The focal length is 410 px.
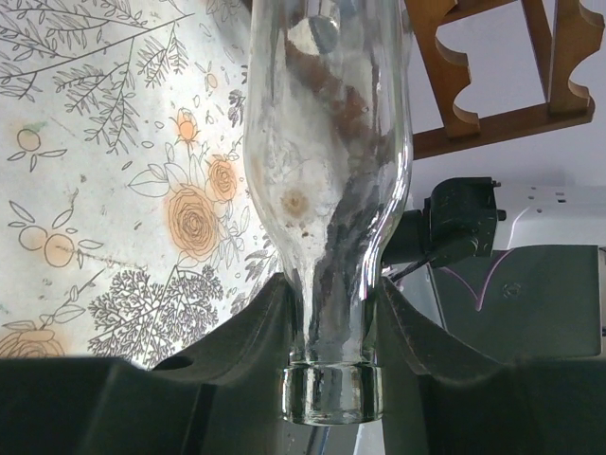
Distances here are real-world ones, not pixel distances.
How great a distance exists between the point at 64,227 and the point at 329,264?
0.361 ft

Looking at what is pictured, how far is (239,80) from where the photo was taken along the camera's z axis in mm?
297

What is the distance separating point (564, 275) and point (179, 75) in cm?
80.3

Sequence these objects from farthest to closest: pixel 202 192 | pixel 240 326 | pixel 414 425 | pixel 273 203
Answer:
pixel 202 192 → pixel 273 203 → pixel 240 326 → pixel 414 425

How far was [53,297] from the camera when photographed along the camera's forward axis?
0.157 meters

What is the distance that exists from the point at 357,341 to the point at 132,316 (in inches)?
4.42

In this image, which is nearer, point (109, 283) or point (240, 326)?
point (240, 326)

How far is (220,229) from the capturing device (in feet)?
0.824

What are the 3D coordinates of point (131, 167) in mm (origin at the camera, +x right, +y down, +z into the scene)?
(-80, -28, 199)

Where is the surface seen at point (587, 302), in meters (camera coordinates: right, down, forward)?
(0.573, 0.152, 0.760)

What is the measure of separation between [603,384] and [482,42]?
2.350 ft

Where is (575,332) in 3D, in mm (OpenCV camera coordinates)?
(573, 221, 795)

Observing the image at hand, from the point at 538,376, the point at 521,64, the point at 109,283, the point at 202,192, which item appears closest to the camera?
the point at 538,376

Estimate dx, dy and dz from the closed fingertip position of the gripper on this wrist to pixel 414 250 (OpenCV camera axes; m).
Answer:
(0.116, 0.006, 0.310)

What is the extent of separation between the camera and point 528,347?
2.781 feet

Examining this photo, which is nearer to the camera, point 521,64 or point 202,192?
point 202,192

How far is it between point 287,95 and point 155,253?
11.8cm

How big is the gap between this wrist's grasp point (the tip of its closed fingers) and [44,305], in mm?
105

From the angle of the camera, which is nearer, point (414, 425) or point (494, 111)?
point (414, 425)

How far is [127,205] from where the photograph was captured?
0.194 meters

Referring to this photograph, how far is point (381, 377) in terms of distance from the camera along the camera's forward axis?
4.75 inches

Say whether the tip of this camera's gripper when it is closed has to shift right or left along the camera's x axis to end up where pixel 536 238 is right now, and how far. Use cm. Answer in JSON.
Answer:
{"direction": "right", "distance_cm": 23.4}

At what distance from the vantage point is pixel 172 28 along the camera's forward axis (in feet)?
0.794

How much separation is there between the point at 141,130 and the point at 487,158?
0.666 meters

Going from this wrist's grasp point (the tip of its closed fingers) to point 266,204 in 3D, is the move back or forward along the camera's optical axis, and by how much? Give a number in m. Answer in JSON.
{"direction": "back", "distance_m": 0.025}

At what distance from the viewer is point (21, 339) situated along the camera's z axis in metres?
0.146

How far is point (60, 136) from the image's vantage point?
0.170 m
